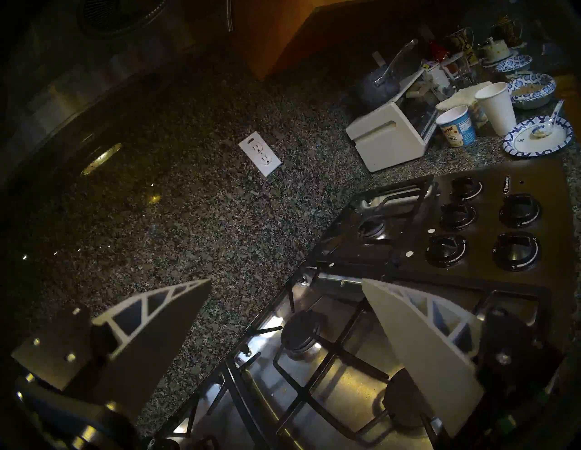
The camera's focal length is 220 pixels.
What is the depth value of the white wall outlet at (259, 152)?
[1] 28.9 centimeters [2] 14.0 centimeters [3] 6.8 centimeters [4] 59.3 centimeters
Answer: 4
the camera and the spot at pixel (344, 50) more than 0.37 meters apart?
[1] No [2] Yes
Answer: 2
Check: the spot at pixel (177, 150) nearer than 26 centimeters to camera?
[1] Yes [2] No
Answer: 2
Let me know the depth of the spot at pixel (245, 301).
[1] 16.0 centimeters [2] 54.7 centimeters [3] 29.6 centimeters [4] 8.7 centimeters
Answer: 2
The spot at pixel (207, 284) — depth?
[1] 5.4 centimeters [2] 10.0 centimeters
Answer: 2
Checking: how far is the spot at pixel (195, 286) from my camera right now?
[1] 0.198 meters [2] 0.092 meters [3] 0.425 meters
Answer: 2
